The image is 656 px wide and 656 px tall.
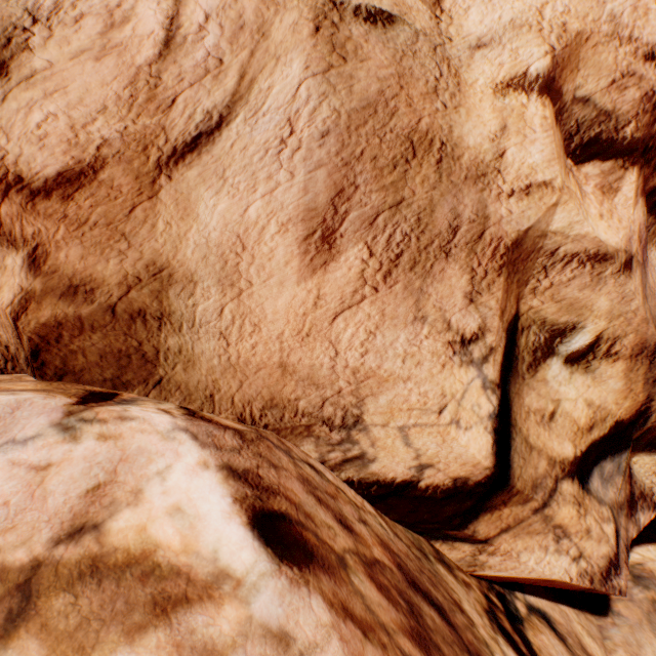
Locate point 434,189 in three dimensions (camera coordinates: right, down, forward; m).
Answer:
(0.91, -1.20, 2.83)

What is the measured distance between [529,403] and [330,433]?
87.9 inches

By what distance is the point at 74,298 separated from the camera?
2.71m

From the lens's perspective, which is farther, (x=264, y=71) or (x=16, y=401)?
(x=264, y=71)

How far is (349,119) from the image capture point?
8.12 feet

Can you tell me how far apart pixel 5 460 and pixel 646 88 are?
6437 mm

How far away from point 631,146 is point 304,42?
3.75 metres

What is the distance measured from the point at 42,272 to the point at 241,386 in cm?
183

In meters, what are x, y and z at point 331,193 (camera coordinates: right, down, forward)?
(0.03, -1.04, 2.53)

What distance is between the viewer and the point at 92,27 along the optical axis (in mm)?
2451

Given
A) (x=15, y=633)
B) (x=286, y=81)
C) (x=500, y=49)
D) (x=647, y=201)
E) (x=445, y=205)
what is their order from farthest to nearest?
(x=647, y=201), (x=500, y=49), (x=445, y=205), (x=286, y=81), (x=15, y=633)

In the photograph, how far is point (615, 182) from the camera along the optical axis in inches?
145

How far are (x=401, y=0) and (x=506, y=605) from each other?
20.9ft

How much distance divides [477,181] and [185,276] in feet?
8.98

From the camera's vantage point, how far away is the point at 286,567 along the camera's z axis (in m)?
1.84

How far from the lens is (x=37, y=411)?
2.15 metres

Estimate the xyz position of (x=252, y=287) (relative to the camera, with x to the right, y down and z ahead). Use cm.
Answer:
(-63, -34, 275)

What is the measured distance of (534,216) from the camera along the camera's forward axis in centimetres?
319

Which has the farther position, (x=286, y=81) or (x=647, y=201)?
(x=647, y=201)

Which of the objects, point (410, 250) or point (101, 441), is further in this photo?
point (410, 250)

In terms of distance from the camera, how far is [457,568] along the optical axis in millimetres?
3768

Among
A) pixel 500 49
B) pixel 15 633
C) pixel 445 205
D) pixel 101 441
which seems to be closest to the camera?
pixel 15 633

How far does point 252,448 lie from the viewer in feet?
8.71
